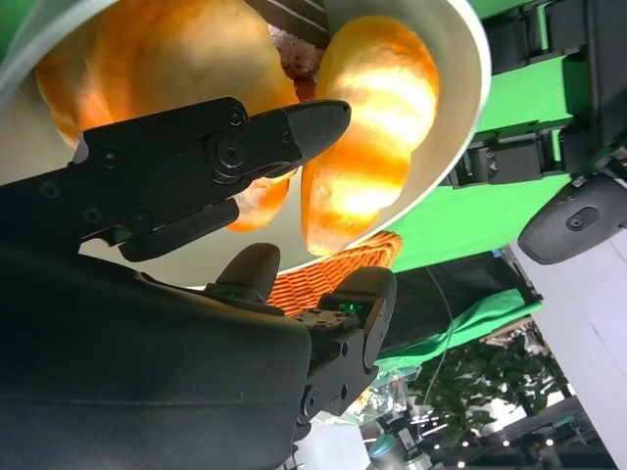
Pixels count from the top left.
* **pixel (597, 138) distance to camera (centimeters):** 20
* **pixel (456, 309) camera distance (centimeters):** 100
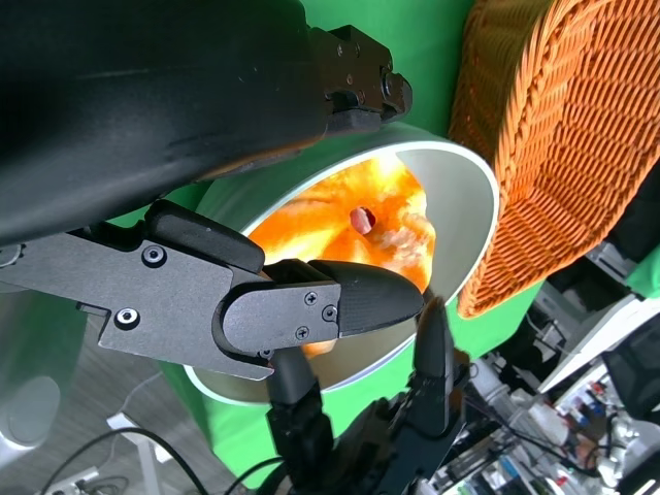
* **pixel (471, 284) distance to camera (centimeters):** 33
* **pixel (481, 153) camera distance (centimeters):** 27
